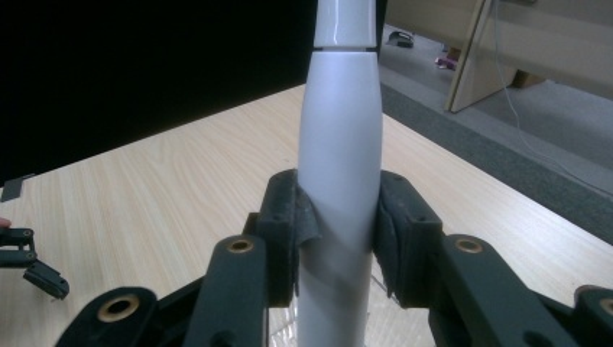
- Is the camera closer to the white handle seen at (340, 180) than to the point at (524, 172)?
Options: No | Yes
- Yes
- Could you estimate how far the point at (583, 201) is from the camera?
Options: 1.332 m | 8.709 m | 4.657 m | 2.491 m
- 1.332 m
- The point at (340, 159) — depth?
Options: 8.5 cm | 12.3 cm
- 8.5 cm
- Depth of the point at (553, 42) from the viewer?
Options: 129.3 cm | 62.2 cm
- 129.3 cm
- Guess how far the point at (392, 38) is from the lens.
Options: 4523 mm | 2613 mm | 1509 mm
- 2613 mm
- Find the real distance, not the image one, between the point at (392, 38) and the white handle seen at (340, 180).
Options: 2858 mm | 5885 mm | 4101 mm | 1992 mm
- 2858 mm
